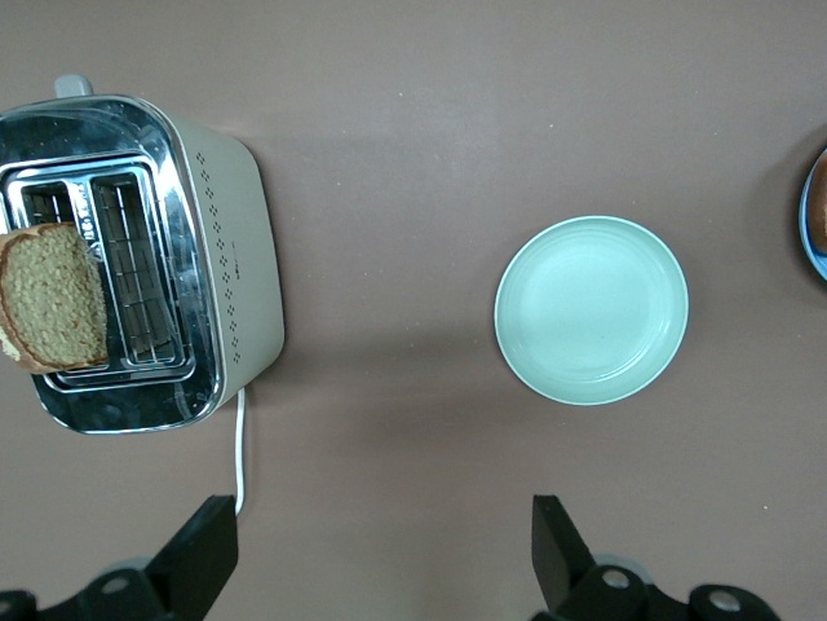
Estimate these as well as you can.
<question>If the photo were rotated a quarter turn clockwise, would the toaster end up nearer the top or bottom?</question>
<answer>Top</answer>
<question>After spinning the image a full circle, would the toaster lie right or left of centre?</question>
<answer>Left</answer>
